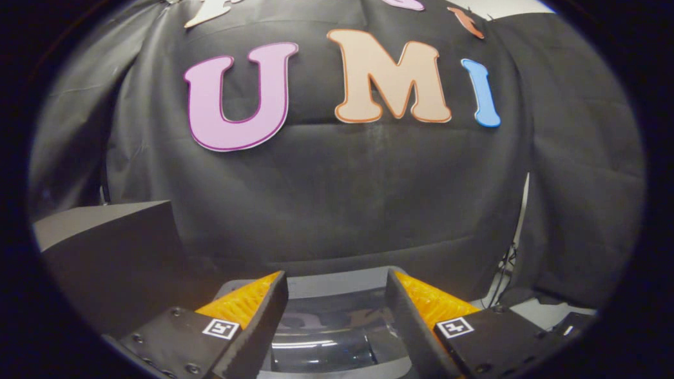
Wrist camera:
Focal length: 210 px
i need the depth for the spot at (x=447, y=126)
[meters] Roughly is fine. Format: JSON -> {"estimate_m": 0.50}
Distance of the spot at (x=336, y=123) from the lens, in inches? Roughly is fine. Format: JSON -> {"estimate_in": 18}
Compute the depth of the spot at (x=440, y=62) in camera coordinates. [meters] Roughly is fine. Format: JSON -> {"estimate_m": 0.47}
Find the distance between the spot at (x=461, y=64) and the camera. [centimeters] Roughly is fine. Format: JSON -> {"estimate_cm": 48}
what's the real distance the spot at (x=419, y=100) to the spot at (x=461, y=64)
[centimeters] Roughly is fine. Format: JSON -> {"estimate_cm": 29}
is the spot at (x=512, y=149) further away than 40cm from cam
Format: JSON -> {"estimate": true}
